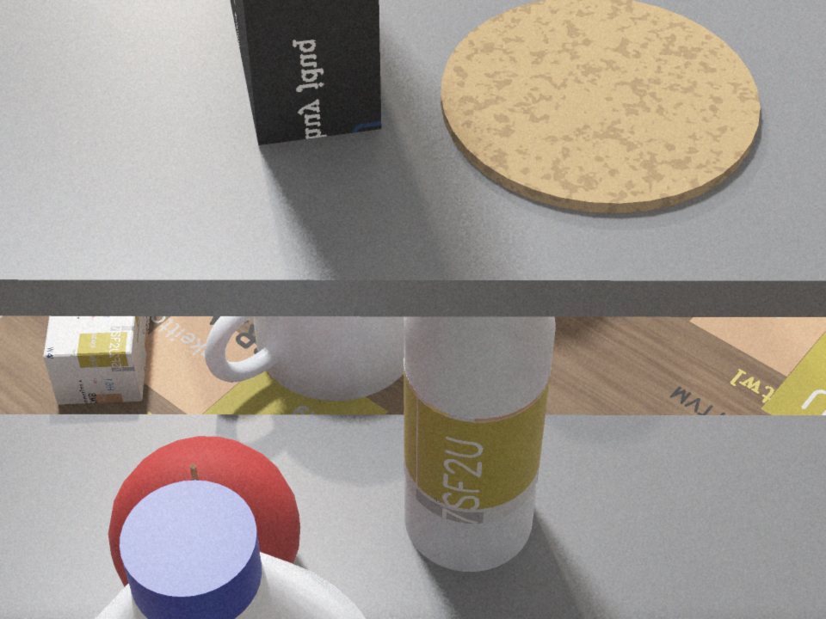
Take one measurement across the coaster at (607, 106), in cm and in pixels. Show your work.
Real span ≈ 9.7 cm
Endpoints: (441, 106), (760, 106)
Span in the image = 760 − 441 = 319 px
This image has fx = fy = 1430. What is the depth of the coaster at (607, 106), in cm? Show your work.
Depth = focal length × real span / span in the image = 1430 × 9.7 / 319 = 43.5 cm
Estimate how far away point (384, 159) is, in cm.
42.6
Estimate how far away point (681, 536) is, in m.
0.663
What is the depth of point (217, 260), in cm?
39.8
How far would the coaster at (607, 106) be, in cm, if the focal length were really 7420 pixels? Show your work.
Depth = focal length × real span / span in the image = 7420 × 9.7 / 319 = 225.6 cm
